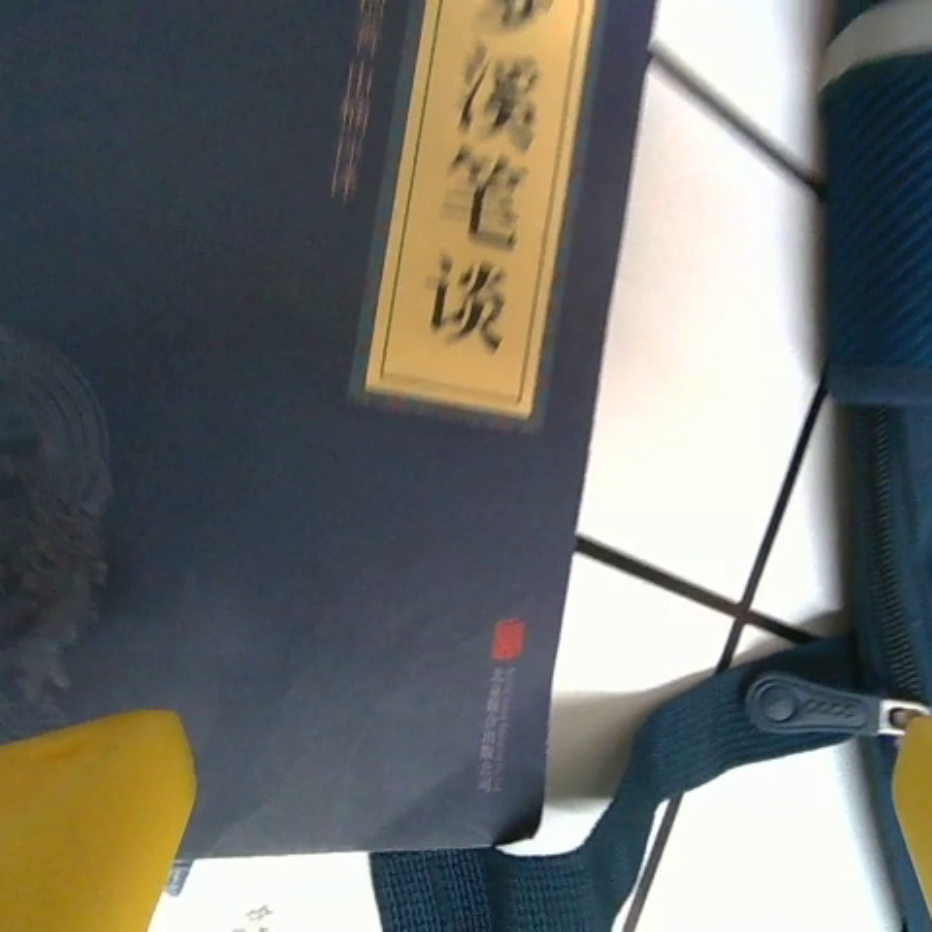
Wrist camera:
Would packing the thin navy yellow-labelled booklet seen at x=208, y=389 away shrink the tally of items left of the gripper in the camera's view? yes
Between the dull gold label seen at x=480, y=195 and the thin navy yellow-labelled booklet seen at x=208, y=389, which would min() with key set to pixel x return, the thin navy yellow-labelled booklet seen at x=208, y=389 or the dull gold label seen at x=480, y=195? the thin navy yellow-labelled booklet
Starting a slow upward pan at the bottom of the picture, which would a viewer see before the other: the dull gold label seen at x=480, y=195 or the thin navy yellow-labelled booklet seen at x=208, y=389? the thin navy yellow-labelled booklet
